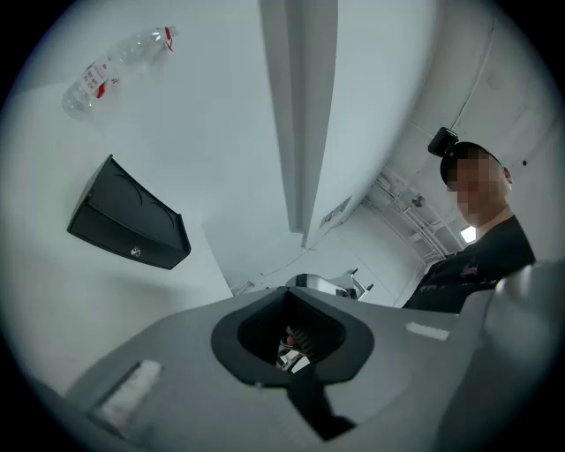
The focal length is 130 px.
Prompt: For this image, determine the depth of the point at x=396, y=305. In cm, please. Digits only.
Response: 155.8

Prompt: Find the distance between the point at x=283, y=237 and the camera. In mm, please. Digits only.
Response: 1519

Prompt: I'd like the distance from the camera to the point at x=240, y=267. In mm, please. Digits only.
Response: 1440

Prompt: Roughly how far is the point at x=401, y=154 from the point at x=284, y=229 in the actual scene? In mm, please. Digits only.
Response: 1715

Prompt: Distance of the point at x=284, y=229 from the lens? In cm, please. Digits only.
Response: 138.5

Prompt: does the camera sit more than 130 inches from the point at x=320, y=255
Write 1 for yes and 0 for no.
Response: 0

